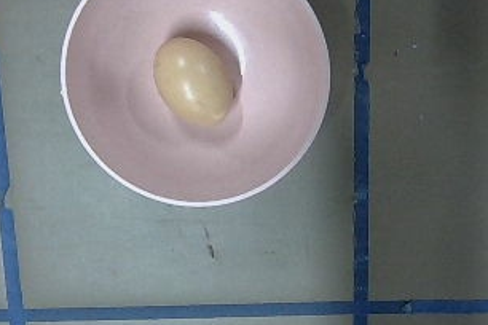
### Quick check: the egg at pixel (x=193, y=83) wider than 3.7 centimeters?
yes

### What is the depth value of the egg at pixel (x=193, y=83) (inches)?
Looks like 17 inches.

